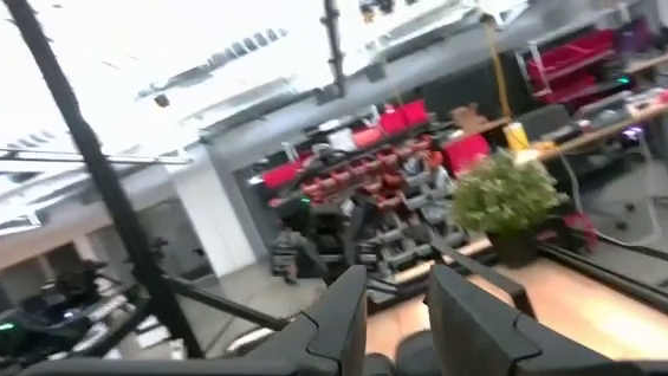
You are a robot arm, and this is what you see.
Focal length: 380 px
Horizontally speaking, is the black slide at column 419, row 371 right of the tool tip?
Yes.
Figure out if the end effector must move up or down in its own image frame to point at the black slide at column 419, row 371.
down
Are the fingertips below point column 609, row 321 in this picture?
No.
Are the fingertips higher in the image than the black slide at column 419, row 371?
Yes.
